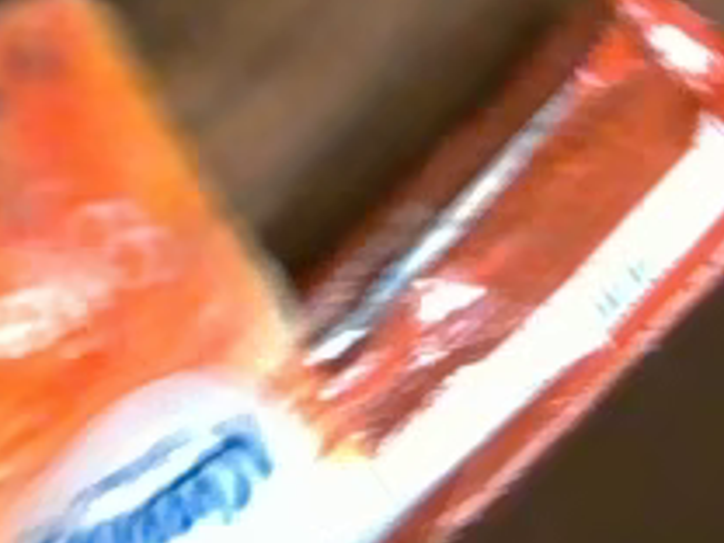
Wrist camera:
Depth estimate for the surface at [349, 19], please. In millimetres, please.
176 mm
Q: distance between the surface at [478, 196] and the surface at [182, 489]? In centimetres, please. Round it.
6 cm
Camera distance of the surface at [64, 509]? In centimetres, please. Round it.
13 cm
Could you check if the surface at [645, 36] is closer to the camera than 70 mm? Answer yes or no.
no
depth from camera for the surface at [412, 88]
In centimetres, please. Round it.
18 cm
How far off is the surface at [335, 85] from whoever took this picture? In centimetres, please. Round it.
18 cm
